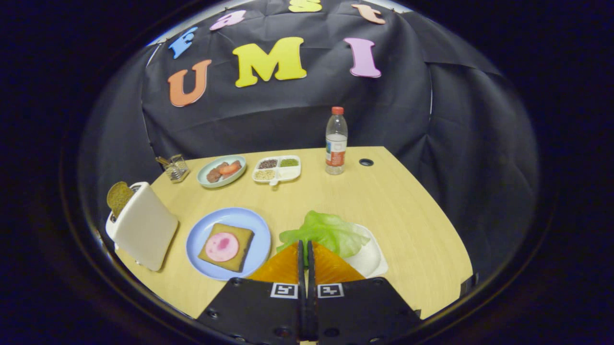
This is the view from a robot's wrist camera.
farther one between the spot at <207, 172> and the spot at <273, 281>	The spot at <207, 172>.
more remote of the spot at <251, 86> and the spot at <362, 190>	The spot at <251, 86>.
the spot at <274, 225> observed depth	330 millimetres.
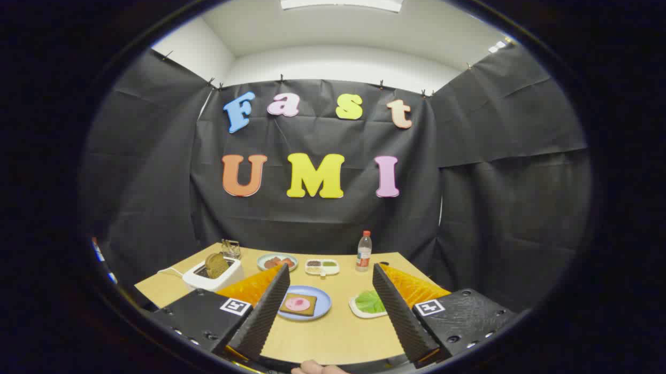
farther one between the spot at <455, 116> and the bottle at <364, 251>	The spot at <455, 116>.
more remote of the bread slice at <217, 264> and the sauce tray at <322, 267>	The sauce tray.
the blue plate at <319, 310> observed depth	399 millimetres.
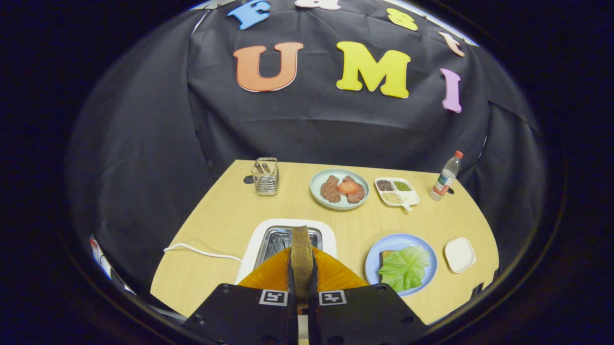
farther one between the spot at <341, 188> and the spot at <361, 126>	The spot at <361, 126>.
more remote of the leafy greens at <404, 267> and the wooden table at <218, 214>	The wooden table.
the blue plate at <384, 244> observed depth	333 millimetres.
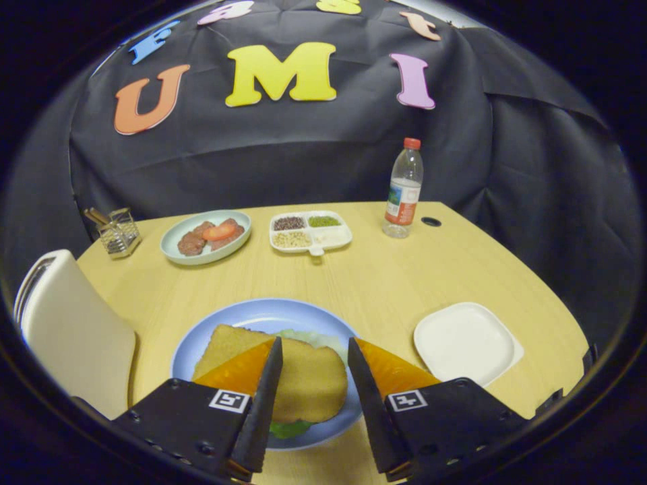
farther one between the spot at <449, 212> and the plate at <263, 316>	The spot at <449, 212>.
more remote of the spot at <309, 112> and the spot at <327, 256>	The spot at <309, 112>.
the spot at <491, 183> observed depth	711 millimetres.
